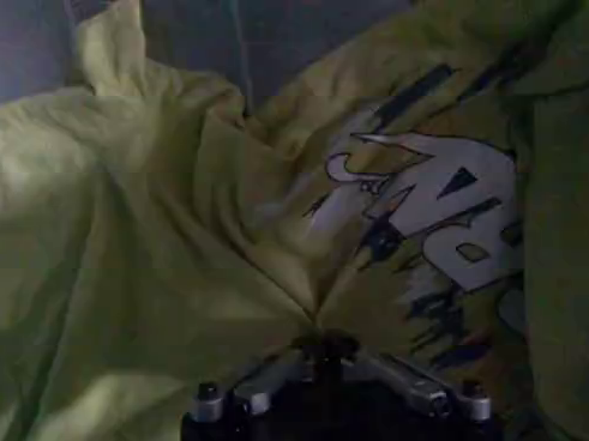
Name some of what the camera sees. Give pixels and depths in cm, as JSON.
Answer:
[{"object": "yellow printed shirt", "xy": [160, 241], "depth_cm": 29.7}]

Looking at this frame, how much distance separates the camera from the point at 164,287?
28.5 cm

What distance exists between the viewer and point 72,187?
0.332 meters

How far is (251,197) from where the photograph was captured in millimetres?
287

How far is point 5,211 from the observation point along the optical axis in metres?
0.345

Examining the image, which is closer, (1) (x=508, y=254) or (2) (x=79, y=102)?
(1) (x=508, y=254)

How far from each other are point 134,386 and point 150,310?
2.01 inches

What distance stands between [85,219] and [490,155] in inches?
12.05

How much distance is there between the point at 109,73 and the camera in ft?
1.136

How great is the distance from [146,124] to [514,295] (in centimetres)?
30.2

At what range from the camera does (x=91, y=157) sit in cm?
32.9

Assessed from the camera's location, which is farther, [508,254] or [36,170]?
[36,170]

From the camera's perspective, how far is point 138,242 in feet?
0.991

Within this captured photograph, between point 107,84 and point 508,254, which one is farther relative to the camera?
point 107,84

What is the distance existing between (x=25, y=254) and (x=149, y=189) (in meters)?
0.117

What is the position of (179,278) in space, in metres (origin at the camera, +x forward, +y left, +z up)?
(0.285, 0.082, -0.042)

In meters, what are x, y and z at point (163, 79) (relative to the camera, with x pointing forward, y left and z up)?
(0.343, 0.113, 0.122)

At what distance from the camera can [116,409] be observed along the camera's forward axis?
0.268 m
